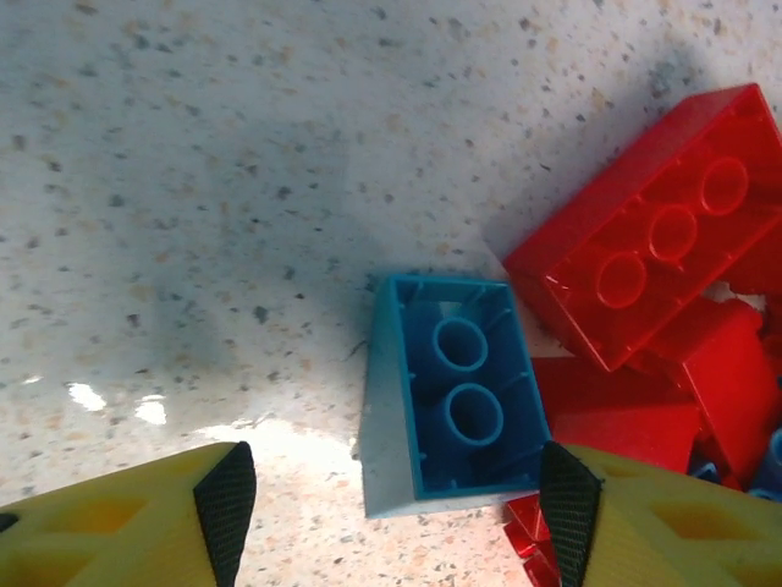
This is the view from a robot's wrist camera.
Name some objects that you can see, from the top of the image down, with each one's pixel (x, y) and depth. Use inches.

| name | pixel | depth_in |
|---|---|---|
| red toy brick | [699, 188] | 4.1 |
| red toy brick | [759, 270] | 4.8 |
| red toy brick | [712, 350] | 4.2 |
| red toy brick | [626, 412] | 4.1 |
| blue toy brick | [453, 417] | 4.2 |

